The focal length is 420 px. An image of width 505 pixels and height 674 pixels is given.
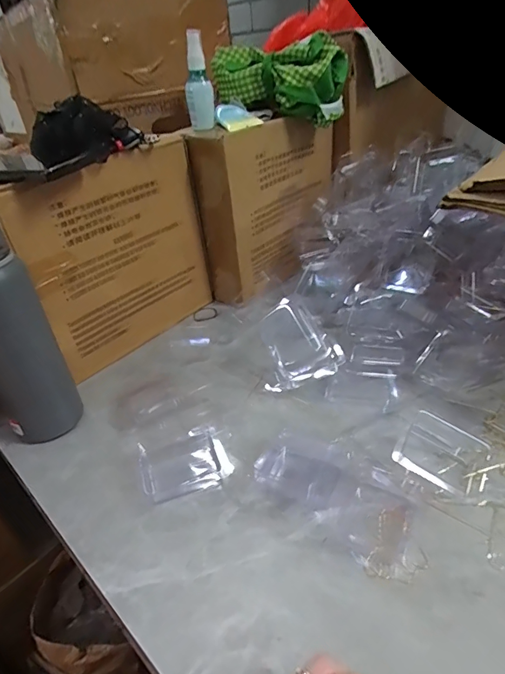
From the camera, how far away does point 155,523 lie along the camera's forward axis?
40.7cm

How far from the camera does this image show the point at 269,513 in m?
0.400

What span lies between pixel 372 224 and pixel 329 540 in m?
0.501

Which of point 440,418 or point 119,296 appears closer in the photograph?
point 440,418

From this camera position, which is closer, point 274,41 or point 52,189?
point 52,189

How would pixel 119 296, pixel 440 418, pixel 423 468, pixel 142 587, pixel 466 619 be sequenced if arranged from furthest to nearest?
pixel 119 296 → pixel 440 418 → pixel 423 468 → pixel 142 587 → pixel 466 619

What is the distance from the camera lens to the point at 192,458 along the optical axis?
1.502ft

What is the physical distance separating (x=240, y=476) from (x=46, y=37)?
2.559 feet

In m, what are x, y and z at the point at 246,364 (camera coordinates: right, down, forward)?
(-0.008, 0.039, 0.602)

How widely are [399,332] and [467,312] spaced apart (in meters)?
0.143

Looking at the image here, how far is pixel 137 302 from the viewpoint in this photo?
2.086 feet

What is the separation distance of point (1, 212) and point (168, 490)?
34.8cm

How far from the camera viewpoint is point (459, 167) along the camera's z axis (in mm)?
666

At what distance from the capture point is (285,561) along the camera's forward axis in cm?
36.1

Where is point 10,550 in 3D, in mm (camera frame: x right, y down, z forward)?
(-393, 346, 686)

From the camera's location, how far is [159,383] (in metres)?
0.574

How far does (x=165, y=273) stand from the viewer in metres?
0.655

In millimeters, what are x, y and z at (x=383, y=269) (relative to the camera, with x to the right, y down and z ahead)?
(193, -100, 627)

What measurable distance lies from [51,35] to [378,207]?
610 millimetres

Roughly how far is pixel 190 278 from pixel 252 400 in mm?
257

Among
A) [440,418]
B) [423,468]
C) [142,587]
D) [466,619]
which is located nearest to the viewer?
[466,619]

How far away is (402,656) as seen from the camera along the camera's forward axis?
0.296 metres
